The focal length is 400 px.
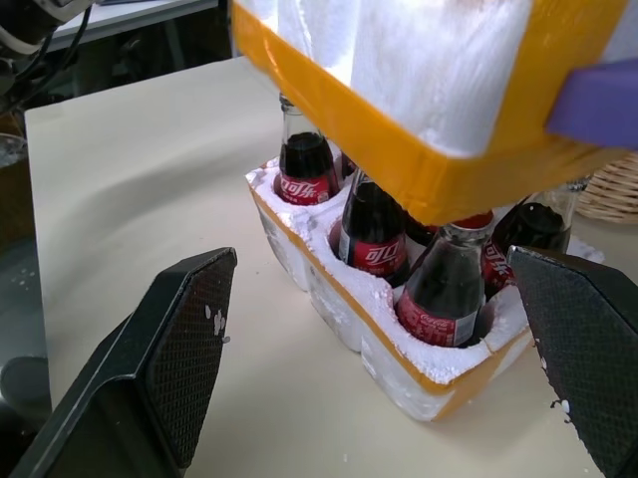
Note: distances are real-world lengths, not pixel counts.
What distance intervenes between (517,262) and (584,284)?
25mm

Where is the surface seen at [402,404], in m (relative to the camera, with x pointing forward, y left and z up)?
(0.290, -0.064, -0.123)

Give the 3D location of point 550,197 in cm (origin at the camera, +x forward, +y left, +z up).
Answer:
(24.6, -14.8, 2.6)

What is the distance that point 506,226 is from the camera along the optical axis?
270mm

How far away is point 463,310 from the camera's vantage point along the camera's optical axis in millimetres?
232

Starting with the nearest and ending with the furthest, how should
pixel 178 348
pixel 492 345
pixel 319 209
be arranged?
pixel 178 348 < pixel 492 345 < pixel 319 209

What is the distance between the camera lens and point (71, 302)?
39.3 cm

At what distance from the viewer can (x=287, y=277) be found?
397 millimetres

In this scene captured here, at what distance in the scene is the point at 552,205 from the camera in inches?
9.78

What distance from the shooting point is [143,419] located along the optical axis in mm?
60

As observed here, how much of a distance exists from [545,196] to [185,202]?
38.5cm

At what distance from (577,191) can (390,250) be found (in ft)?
0.399

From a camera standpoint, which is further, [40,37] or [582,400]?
[40,37]

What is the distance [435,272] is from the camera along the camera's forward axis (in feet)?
0.734

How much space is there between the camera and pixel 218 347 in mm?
86

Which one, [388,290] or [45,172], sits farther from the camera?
[45,172]

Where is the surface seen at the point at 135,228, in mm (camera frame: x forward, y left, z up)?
(456, 211, 13)

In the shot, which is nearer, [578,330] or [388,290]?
[578,330]

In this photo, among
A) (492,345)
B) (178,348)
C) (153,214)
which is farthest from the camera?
(153,214)

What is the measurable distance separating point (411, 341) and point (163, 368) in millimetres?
204

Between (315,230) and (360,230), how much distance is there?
0.048 m

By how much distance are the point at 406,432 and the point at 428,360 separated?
94 millimetres

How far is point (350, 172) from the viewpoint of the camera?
14.46 inches
